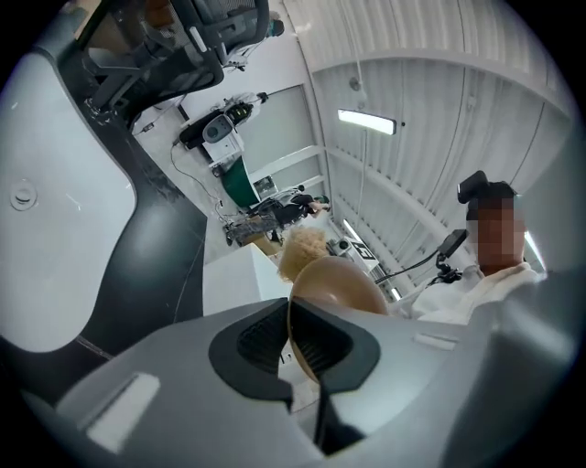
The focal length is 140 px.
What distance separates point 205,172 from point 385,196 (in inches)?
133.97

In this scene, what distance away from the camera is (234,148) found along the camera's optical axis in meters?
2.40

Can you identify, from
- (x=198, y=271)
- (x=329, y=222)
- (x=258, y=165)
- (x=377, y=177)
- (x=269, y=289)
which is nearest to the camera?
(x=198, y=271)

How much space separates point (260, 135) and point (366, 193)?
9.280 feet

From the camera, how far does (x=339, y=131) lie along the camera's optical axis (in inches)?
106.74

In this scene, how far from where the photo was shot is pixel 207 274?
1.22 metres

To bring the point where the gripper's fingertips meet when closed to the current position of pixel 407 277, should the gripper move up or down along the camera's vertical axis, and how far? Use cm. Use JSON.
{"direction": "down", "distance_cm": 100.4}

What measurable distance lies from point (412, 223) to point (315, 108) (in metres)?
3.35

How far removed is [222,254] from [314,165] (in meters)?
3.66

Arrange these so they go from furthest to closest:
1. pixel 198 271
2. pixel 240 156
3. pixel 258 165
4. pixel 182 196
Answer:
pixel 258 165, pixel 240 156, pixel 182 196, pixel 198 271

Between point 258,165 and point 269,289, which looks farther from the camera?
point 258,165

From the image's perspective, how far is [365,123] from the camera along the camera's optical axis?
1.54 m

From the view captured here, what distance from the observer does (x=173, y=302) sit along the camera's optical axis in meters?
0.17

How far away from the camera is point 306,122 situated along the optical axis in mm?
2989

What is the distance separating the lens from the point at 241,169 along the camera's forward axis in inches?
102.60

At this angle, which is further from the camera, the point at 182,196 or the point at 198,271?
the point at 182,196

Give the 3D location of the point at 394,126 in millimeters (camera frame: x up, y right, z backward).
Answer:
(1234, 1231, -1160)

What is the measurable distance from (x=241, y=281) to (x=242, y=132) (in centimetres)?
314.7

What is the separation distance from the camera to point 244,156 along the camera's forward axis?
3.05 metres

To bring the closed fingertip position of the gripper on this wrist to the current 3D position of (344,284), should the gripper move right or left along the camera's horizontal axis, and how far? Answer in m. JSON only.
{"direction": "right", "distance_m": 0.055}

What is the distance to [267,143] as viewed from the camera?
9.938 ft

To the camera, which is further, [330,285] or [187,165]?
[187,165]

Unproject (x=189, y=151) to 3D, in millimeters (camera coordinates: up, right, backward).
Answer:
(1305, -1638, -1775)

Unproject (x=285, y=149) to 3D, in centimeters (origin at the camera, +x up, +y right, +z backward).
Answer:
(214.0, -11.4, -330.6)

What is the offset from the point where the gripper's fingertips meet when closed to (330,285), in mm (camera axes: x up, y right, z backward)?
(-8, 38, -34)

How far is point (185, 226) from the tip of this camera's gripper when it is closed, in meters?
0.32

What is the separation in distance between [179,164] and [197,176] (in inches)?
14.18
